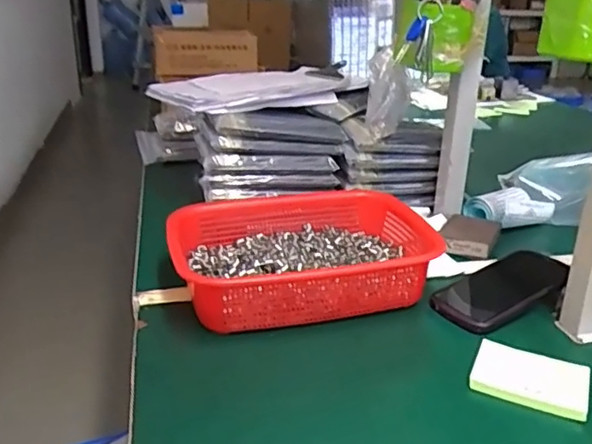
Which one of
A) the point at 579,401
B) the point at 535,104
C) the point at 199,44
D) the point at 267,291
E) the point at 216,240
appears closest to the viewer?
the point at 579,401

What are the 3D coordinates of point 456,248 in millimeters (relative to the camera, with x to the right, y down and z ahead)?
(213, 36, 766)

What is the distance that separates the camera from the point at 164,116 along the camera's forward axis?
1.311m

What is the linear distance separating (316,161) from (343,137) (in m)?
0.054

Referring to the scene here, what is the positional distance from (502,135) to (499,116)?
61 millimetres

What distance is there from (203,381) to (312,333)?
0.124m

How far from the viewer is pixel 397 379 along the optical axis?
1.833 feet

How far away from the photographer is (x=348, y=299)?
23.68 inches

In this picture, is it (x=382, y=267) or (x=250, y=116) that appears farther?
(x=250, y=116)

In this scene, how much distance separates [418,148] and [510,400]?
0.443 m

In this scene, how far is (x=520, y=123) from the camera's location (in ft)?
5.820

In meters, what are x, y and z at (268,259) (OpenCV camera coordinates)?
(-0.029, 0.040, 0.616)

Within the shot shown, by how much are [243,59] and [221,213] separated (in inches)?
39.27

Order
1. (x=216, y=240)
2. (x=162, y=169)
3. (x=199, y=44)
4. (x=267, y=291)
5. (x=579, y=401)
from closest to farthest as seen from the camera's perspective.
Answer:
(x=579, y=401) → (x=267, y=291) → (x=216, y=240) → (x=162, y=169) → (x=199, y=44)

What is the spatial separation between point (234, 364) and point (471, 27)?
0.505m

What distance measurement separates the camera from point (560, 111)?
1.727 meters

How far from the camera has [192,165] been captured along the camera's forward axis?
3.916ft

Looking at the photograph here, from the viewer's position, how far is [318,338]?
23.45 inches

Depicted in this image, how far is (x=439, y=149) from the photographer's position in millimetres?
856

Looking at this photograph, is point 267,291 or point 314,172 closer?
point 267,291

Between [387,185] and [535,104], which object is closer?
[387,185]

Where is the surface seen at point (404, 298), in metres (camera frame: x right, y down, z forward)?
(0.117, 0.083, 0.622)

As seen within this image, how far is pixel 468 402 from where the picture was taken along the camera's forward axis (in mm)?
510
